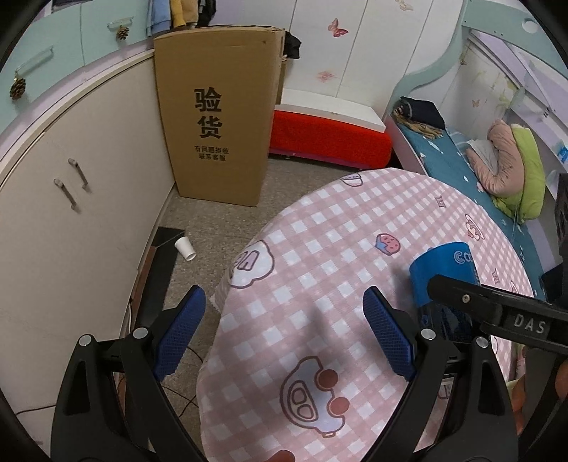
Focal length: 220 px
- Taking depth into account, what's the distance between the point at 251,282 and the point at 184,180? Answer in millimetres.
- 995 millimeters
- I'd like the distance from the camera to the point at 333,48. Answer in millimetres.
- 971 millimeters
- Report the depth value at the point at 228,189. Answer in millimetres.
- 1033 millimeters
- Let me know the depth of the point at 184,180. Answer in millimetres.
- 996 millimeters
- I need to know which is nearer the camera, the point at 249,148 or the point at 407,116.
- the point at 249,148
